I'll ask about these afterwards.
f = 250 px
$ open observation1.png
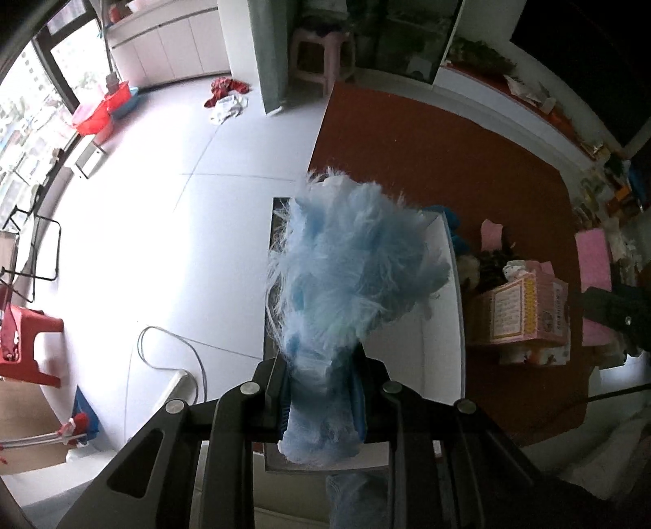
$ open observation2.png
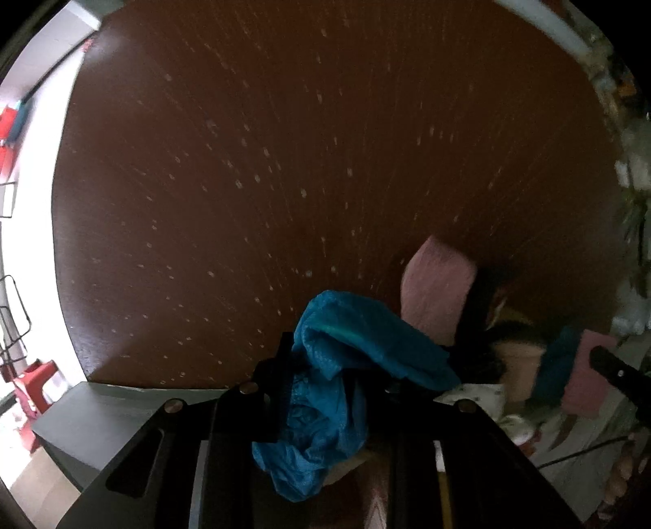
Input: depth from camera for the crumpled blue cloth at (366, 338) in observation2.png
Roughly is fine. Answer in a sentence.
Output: The depth of the crumpled blue cloth at (366, 338) in observation2.png is 9 centimeters.
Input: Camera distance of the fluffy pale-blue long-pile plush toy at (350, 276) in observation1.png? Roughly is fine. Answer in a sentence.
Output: Along the camera's viewing axis, the fluffy pale-blue long-pile plush toy at (350, 276) in observation1.png is 9 centimeters out.
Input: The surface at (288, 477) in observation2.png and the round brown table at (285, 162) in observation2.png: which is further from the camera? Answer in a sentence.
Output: Out of the surface at (288, 477) in observation2.png and the round brown table at (285, 162) in observation2.png, the one further from the camera is the round brown table at (285, 162) in observation2.png.
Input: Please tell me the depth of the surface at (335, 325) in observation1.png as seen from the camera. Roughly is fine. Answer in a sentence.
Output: Looking through the camera, the surface at (335, 325) in observation1.png is about 9 centimeters away.
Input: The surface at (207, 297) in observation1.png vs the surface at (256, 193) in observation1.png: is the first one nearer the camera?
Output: yes
